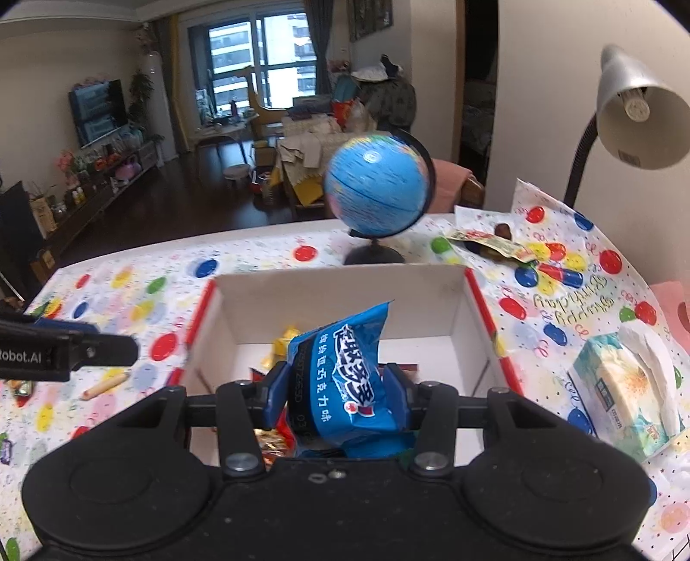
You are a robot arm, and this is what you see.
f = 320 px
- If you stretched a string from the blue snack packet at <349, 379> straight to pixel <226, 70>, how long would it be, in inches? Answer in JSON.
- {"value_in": 201.3}
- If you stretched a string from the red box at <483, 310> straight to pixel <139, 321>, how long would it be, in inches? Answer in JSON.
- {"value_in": 18.5}
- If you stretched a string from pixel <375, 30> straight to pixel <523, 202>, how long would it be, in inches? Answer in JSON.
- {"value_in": 102.6}
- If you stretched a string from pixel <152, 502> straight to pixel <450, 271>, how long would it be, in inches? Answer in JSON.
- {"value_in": 12.9}
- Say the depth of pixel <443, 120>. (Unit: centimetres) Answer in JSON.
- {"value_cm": 180.0}
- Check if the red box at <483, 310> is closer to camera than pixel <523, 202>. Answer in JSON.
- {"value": true}
